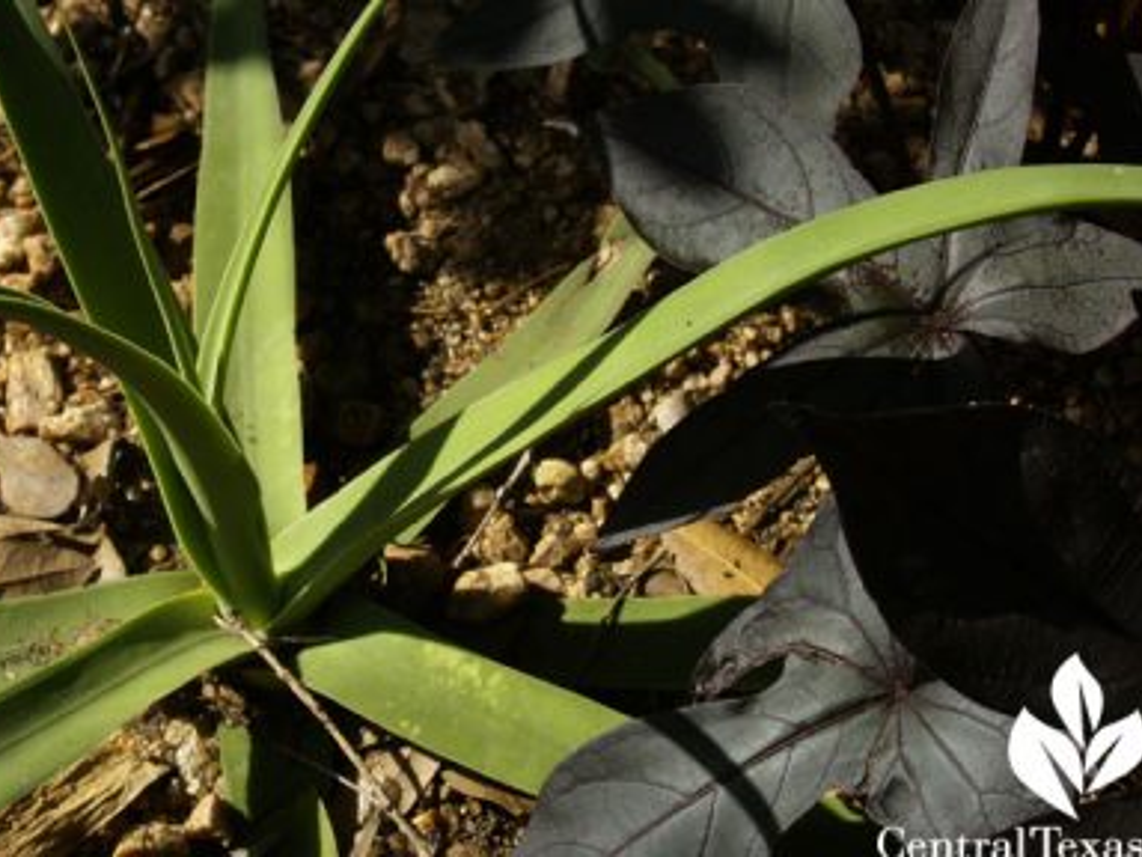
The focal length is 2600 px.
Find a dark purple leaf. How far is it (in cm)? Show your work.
Location: (765, 438)
Edge pixels: (602, 531), (973, 355)
Apparent span = sqrt((973 - 602)^2 + (531 - 355)^2) = 411 px
Real span: about 6.6 cm
Depth = focal length * real span / apparent span = 2600 * 6.6 / 411 = 41.8 cm
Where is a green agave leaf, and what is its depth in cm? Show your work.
Location: (138, 227)
Edge pixels: (69, 31), (188, 376)
Apparent span = sqrt((188 - 69)^2 + (376 - 31)^2) = 365 px
Real span: about 6.0 cm
Depth = focal length * real span / apparent span = 2600 * 6.0 / 365 = 42.7 cm
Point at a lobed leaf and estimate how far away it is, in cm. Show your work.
Location: (721, 171)
Edge pixels: (608, 159), (866, 183)
Apparent span = sqrt((866 - 608)^2 + (183 - 159)^2) = 259 px
Real span: about 4.2 cm
Depth = focal length * real span / apparent span = 2600 * 4.2 / 259 = 42.2 cm
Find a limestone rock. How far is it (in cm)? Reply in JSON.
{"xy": [31, 477], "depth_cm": 50.6}
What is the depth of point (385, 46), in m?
0.558
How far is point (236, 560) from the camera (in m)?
0.440
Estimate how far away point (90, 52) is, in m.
0.560
